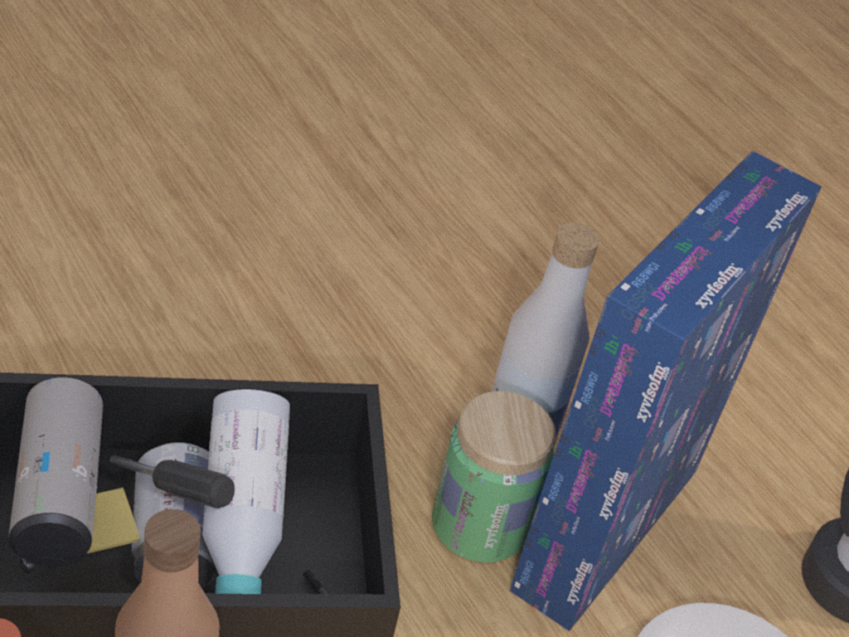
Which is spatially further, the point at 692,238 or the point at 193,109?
the point at 193,109

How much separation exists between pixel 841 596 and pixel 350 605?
0.383m

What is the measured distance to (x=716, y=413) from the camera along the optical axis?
1108 mm

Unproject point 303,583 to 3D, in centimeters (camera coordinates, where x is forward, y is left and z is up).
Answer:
(104.5, 8.8, -19.1)

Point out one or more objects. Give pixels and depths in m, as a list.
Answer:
- bottle (551, 328): 1.045 m

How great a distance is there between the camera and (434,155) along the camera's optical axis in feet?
4.698

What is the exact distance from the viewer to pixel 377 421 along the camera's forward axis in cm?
107.0

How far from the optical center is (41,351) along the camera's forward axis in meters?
1.170

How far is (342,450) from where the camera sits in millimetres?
1133

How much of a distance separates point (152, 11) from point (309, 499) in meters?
0.668

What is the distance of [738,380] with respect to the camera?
1269mm

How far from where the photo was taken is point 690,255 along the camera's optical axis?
0.898 meters

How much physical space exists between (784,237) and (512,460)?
23.8cm

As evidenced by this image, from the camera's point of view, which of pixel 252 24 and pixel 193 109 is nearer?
pixel 193 109

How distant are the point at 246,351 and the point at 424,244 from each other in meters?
0.220

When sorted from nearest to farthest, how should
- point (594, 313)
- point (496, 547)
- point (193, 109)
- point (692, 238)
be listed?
point (692, 238), point (496, 547), point (594, 313), point (193, 109)

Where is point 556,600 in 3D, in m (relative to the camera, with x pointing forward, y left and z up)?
(1.043, -0.095, -0.204)

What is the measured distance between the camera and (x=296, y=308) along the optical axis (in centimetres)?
124.9
